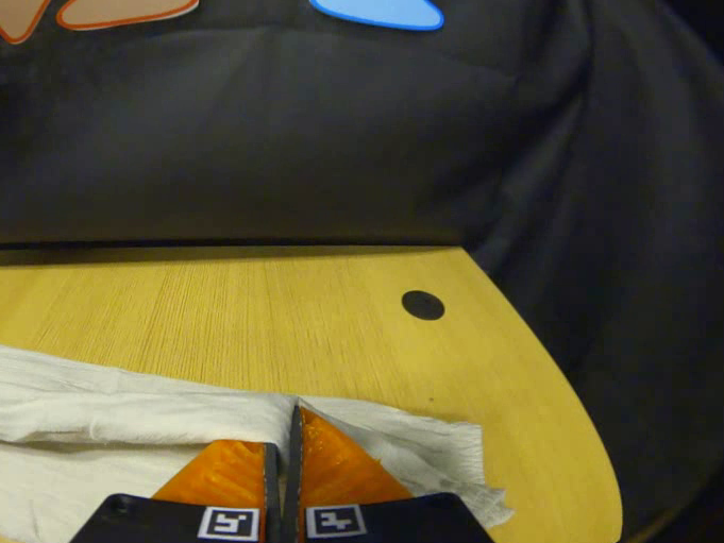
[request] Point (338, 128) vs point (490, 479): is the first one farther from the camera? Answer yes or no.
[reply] yes
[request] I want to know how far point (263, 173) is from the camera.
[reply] 33.2 cm.
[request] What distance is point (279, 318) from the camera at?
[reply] I'd say 35.5 cm.
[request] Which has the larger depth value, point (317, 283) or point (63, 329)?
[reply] My answer is point (317, 283).
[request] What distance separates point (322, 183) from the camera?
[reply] Somewhere near 37.1 cm.
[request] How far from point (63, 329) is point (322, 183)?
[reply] Around 34.4 cm.
